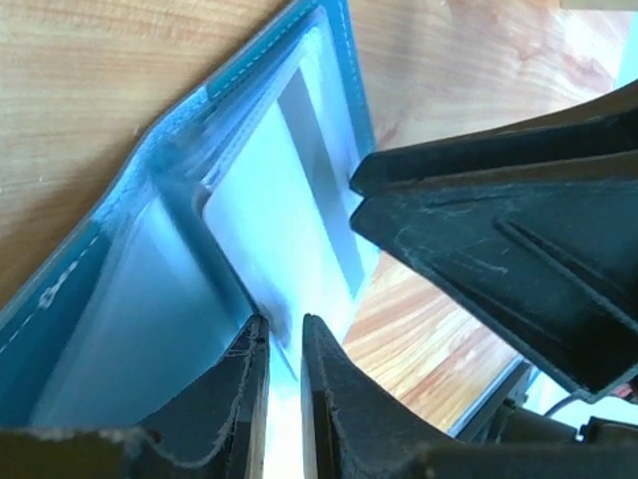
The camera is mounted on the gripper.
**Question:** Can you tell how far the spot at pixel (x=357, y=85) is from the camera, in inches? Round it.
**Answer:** 7

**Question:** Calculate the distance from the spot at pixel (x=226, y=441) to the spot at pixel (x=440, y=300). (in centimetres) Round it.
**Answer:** 26

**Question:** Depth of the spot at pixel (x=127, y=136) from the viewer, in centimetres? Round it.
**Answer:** 12

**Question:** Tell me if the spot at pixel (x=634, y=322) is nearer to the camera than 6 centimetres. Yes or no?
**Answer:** no

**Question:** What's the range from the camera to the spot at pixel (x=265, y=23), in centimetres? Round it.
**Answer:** 15

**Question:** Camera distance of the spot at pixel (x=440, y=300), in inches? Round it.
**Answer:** 12

